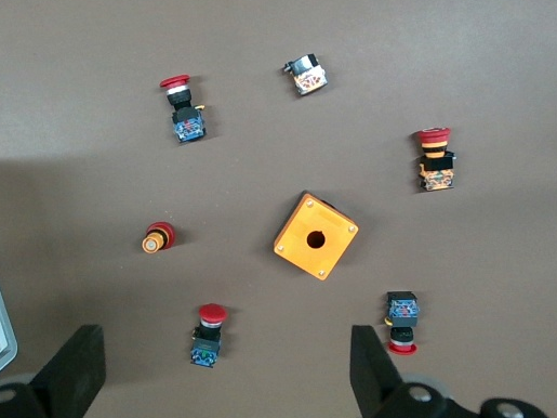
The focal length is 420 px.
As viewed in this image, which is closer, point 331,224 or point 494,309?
point 331,224

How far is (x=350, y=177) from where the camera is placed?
1.796 feet

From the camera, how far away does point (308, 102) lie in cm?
52.8

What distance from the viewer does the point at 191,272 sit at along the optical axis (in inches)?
22.55

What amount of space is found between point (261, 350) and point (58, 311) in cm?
29.2

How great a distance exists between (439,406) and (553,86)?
55.7 centimetres

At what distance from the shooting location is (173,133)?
0.535 m

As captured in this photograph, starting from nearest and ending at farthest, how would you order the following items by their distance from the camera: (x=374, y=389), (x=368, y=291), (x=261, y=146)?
1. (x=374, y=389)
2. (x=261, y=146)
3. (x=368, y=291)

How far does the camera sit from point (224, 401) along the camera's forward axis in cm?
61.2

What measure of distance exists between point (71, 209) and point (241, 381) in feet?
1.111

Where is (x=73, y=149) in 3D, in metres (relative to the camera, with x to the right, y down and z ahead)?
(-0.271, -0.078, 0.539)

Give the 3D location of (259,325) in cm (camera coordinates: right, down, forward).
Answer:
(-2.7, 16.2, 58.9)

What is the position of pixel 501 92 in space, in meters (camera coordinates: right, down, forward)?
(0.279, -0.146, 0.527)

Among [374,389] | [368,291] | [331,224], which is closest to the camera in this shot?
[374,389]

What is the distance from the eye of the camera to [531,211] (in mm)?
558

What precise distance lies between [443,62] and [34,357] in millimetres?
692

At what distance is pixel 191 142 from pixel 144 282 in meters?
0.204

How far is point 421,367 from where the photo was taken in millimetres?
602

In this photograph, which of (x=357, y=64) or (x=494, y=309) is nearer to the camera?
(x=357, y=64)

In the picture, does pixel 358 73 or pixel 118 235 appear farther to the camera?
pixel 118 235

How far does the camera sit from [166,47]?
51.4 cm

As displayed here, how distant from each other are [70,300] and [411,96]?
535 millimetres

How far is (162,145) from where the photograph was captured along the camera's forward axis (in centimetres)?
53.8
